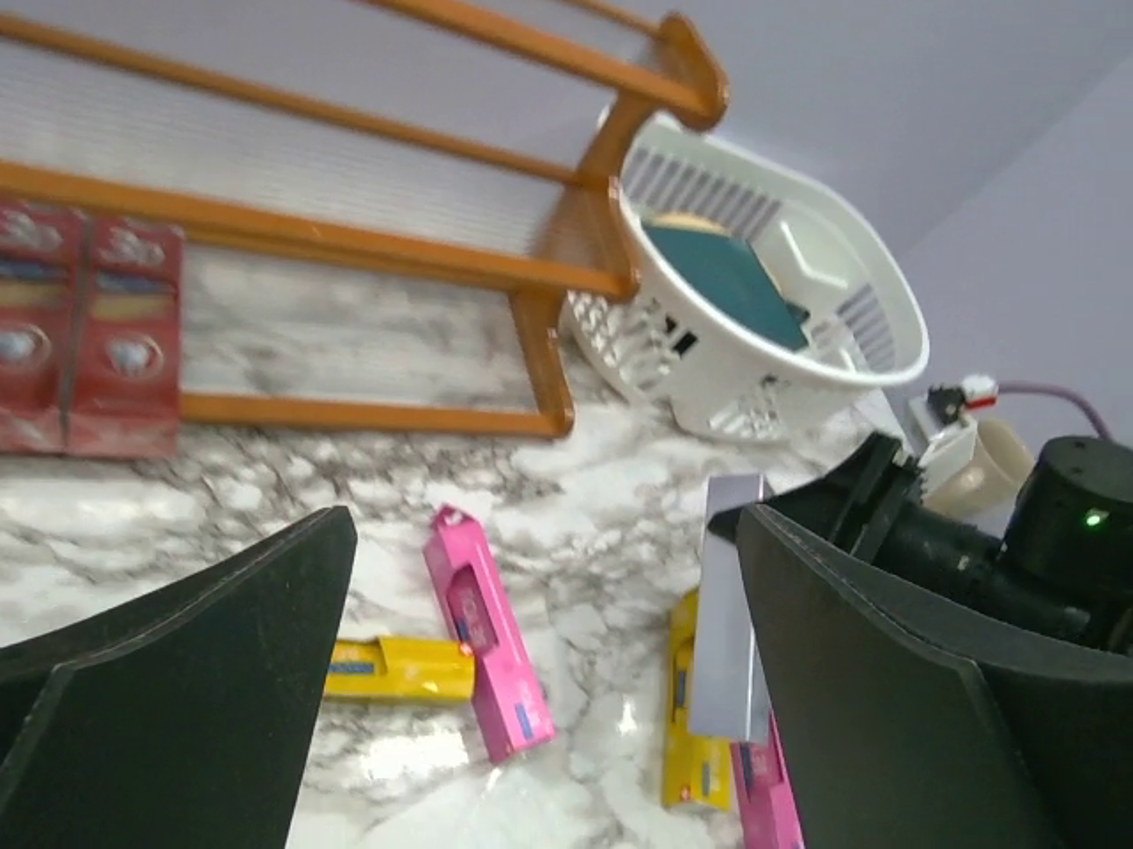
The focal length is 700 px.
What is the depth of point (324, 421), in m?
0.508
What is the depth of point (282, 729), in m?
0.112
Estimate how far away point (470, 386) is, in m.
0.621
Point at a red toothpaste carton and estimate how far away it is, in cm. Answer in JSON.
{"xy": [128, 363], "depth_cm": 41.9}
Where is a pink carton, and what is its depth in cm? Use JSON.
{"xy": [508, 703], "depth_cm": 44.3}
